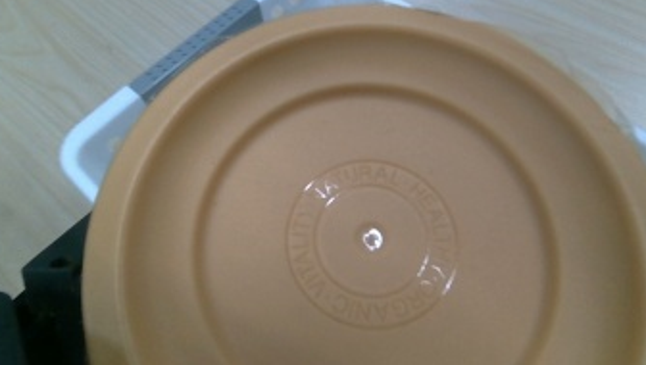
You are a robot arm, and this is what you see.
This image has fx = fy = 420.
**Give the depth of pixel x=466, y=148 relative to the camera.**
approximately 7.8 centimetres

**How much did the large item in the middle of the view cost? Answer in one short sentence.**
I can't tell its price from the photo.

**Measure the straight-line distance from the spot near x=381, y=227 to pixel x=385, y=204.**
approximately 0.4 centimetres

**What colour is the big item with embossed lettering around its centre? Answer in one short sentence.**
It is a light orange-tan colour.

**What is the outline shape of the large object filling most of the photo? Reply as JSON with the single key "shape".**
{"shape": "round"}

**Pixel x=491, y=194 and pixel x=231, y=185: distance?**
approximately 4.7 centimetres

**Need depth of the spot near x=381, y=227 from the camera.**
approximately 7.4 centimetres

